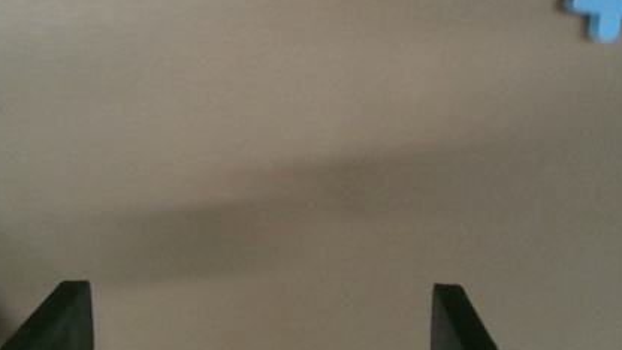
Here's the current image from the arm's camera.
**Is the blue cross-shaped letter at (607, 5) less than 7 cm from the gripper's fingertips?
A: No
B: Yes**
A

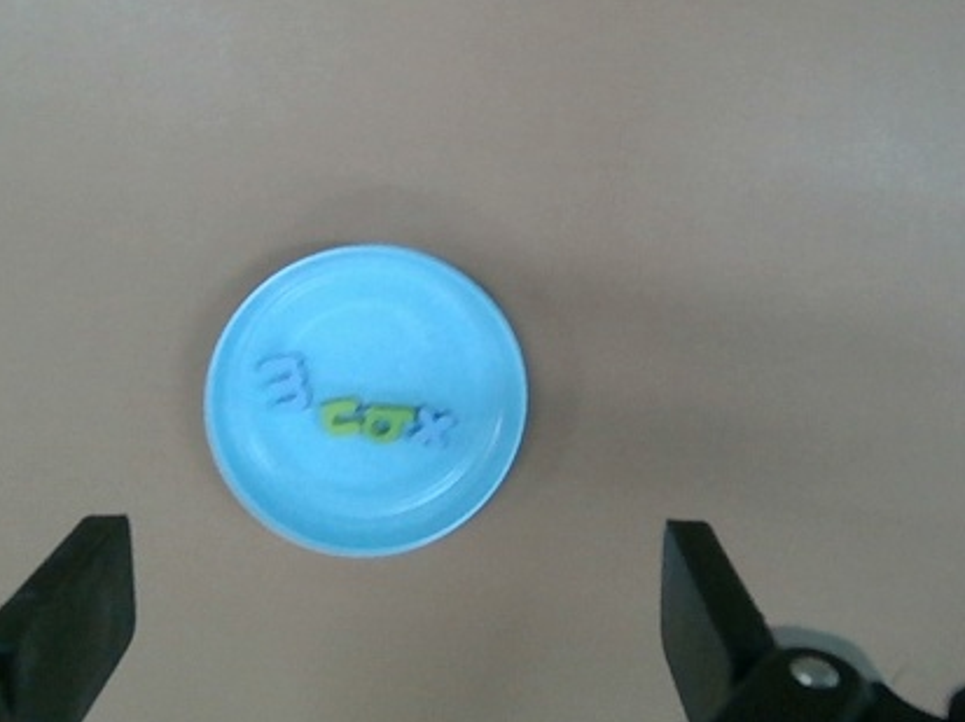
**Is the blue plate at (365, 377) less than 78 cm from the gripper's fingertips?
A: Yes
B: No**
A

